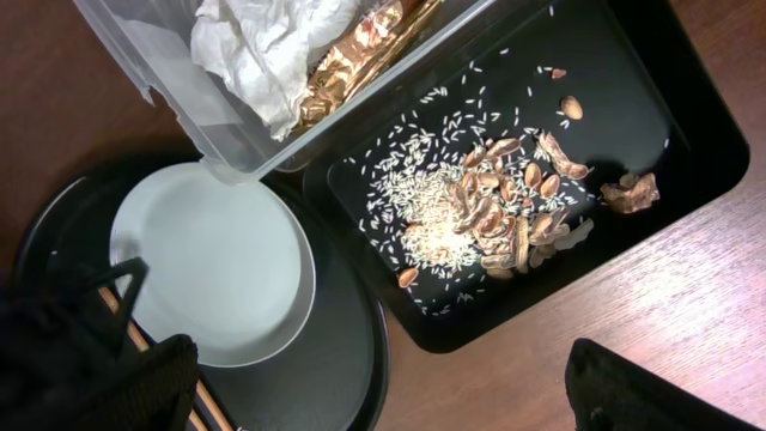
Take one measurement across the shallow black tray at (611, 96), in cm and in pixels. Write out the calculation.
True size ≈ 29.3 cm
Edges: (348, 251), (691, 48)
Size in pixels = sqrt((691 - 348)^2 + (251 - 48)^2) = 399 px
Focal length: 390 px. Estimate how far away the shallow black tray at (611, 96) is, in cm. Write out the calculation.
Depth = focal length * true size / size in pixels = 390 * 29.3 / 399 = 28.6 cm
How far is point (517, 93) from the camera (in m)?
0.309
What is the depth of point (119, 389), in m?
0.068
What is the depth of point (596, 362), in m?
0.082
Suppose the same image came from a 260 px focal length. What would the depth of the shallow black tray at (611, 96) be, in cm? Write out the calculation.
Depth = focal length * true size / size in pixels = 260 * 29.3 / 399 = 19.1 cm
